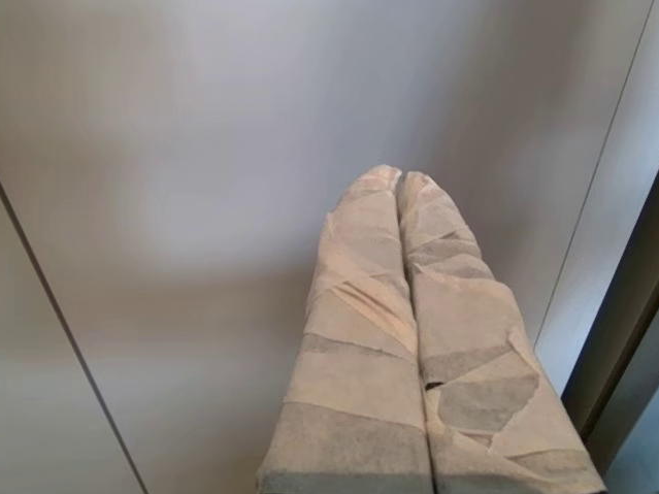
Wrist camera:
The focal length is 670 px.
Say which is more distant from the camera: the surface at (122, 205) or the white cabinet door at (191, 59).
The surface at (122, 205) is further away.

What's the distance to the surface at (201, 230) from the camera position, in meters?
About 0.510 meters.

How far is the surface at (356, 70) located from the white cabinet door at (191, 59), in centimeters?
About 10.7 centimeters apart.

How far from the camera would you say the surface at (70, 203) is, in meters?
Roughly 0.463 meters from the viewpoint.

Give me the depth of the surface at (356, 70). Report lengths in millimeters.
Close to 440 millimeters.

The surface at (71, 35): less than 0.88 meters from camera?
yes

